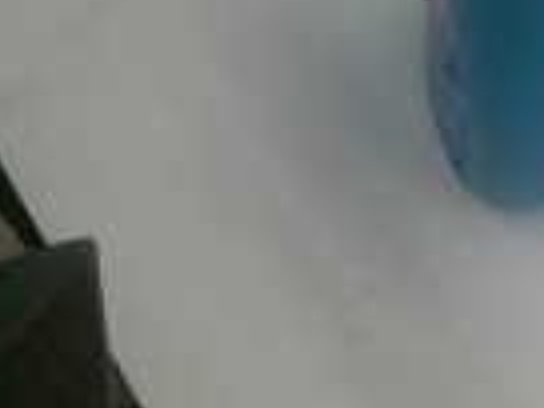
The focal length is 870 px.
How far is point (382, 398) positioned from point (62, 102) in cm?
14.4

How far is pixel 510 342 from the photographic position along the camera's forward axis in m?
0.24

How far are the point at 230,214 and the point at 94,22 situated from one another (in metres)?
0.08

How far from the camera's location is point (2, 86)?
0.31 metres

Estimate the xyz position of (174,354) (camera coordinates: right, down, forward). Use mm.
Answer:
(-29, 46, 271)

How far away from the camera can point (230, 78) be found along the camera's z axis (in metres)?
0.29

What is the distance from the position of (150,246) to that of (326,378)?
0.07 m

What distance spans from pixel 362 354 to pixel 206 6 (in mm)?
126

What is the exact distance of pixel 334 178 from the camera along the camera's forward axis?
26.8 cm

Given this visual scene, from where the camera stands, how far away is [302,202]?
10.61 inches

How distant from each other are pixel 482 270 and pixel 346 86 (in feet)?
0.24

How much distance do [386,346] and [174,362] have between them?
6.5 centimetres

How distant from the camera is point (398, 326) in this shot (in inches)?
9.97

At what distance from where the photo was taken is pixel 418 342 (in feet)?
0.82

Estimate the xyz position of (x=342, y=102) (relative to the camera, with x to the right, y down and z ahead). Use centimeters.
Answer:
(2.3, -3.2, 27.4)

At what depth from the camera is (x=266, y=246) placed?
0.27m

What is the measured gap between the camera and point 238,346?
10.45 inches

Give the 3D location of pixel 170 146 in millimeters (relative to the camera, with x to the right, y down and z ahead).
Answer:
(-31, -18, 287)
